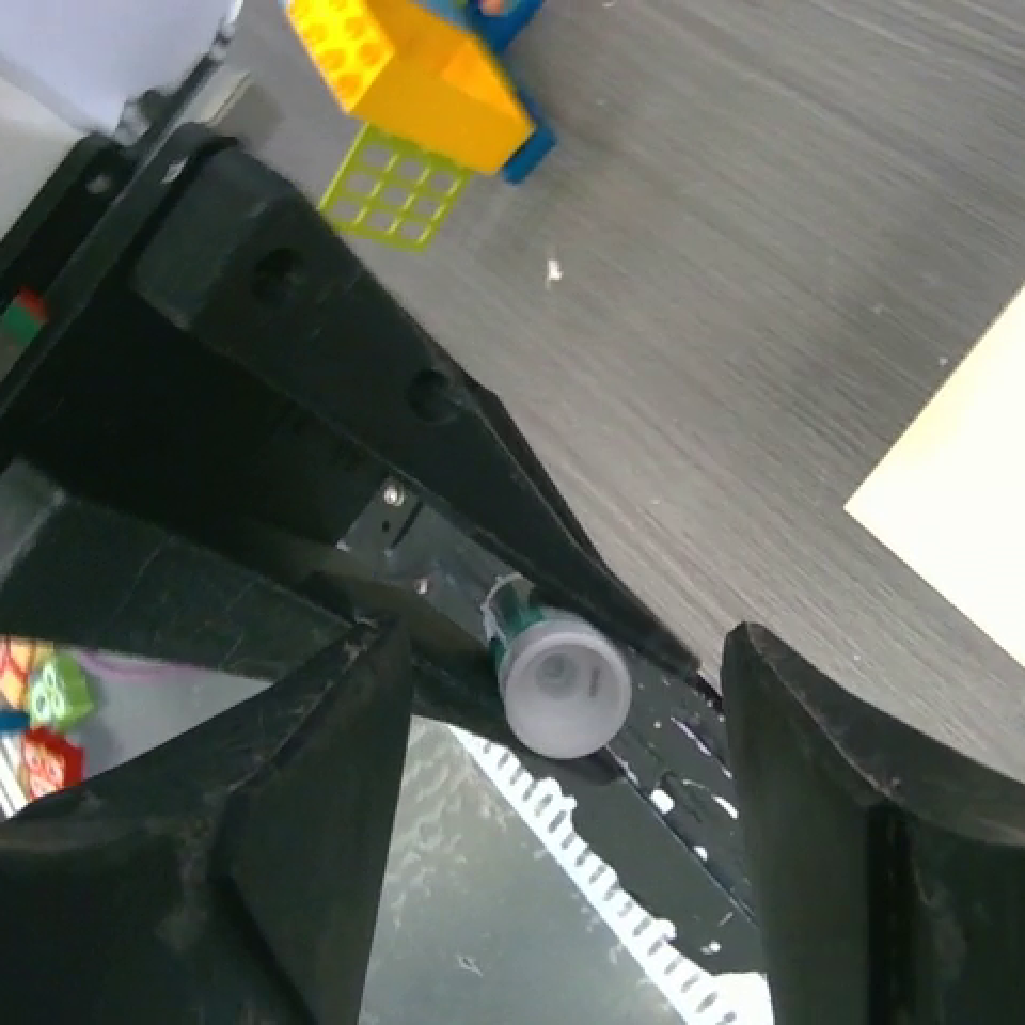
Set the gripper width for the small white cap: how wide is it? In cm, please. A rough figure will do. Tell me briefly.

roughly 2 cm

